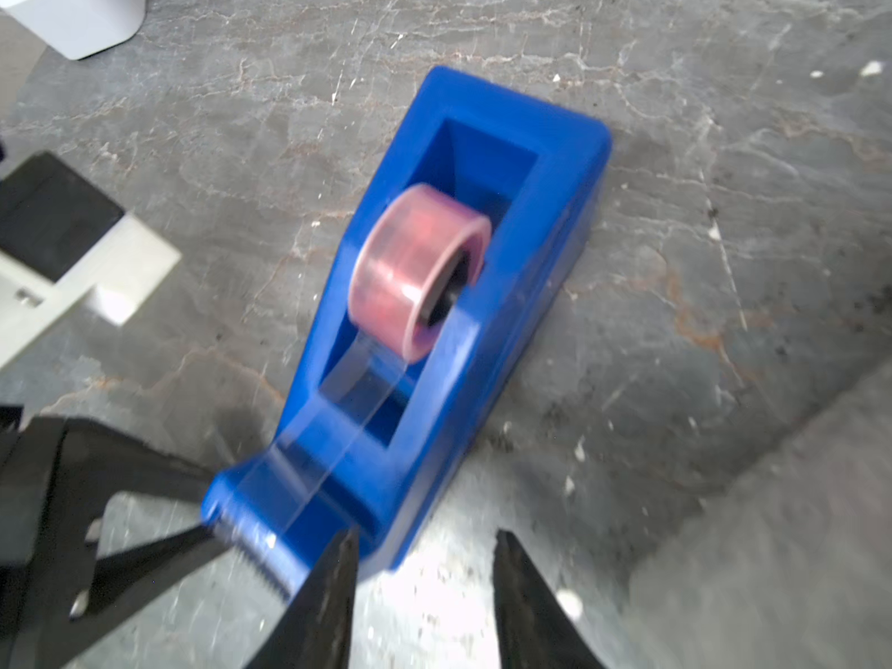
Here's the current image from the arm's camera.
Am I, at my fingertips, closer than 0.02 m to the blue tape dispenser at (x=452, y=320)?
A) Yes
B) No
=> B
